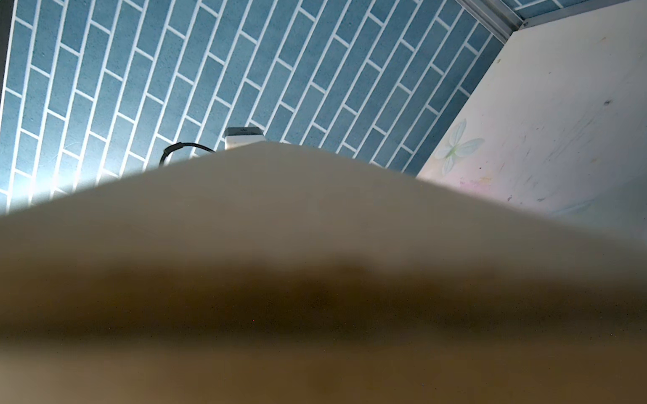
What is the distance between point (x=102, y=122) and point (x=330, y=146), measured point to point? Give it in millimetres. Number only. Answer: 496
What is the distance between point (x=447, y=56) and point (x=639, y=3), measured point to point? Give it in millimetres. Number only. Answer: 285
What is the distance between point (x=319, y=3) and point (x=247, y=57), measured point to point? Give it in millimetres. Number only. Answer: 169
Which is the more distant of point (x=112, y=106) and point (x=639, y=3)? Answer: point (x=112, y=106)
What depth does the camera see point (x=102, y=122) at? Give it in millimetres. Number only. Answer: 585
Estimate the distance from the camera to point (x=247, y=57). Give it in millimetres. Number only. Answer: 597
the depth at point (x=330, y=146)? Give it in millimetres. Number only. Answer: 677
What is the depth value of point (x=319, y=3)? Give it in millimetres. Number only. Answer: 593
